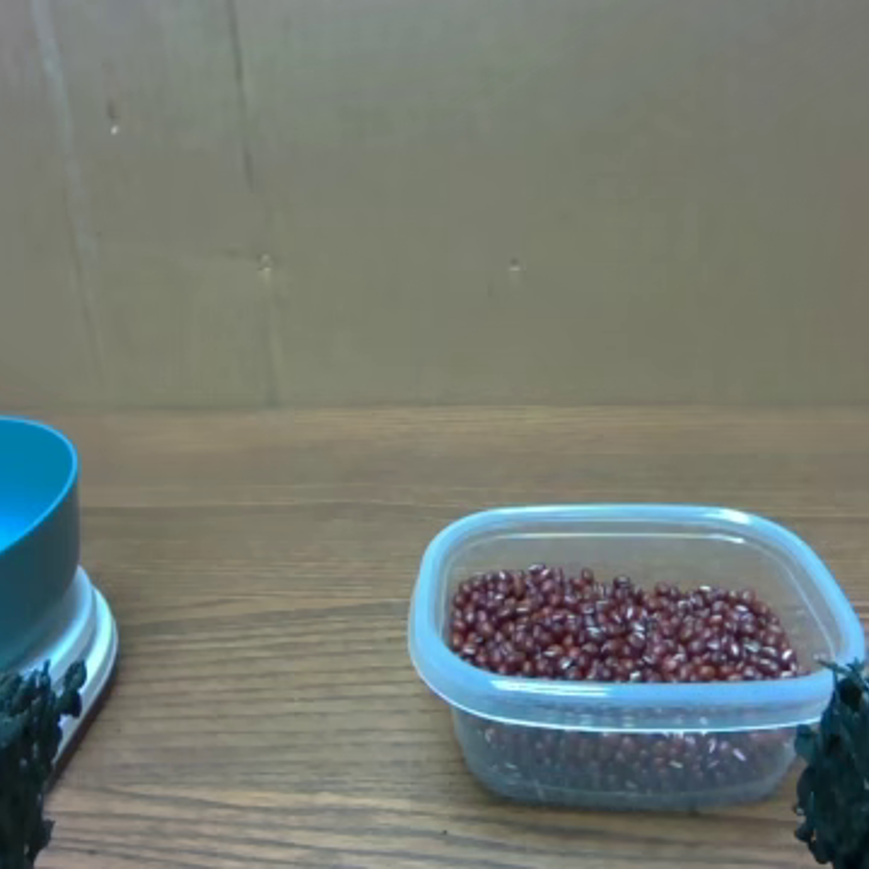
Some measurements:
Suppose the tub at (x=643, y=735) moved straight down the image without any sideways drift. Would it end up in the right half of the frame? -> yes
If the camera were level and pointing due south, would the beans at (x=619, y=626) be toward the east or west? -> west
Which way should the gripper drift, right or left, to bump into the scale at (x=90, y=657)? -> left
